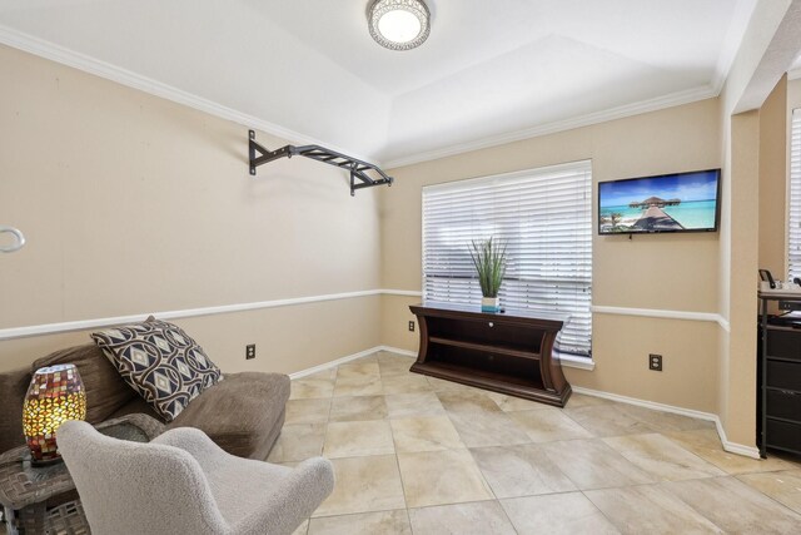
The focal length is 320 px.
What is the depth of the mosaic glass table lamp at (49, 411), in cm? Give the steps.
Edges: (53, 365), (53, 462)
Physical size ~ 30.9 cm
Size in pixels = 462 - 365 = 97 px
Depth = focal length * physical size / size in pixels = 320 * 30.9 / 97 = 101.9 cm
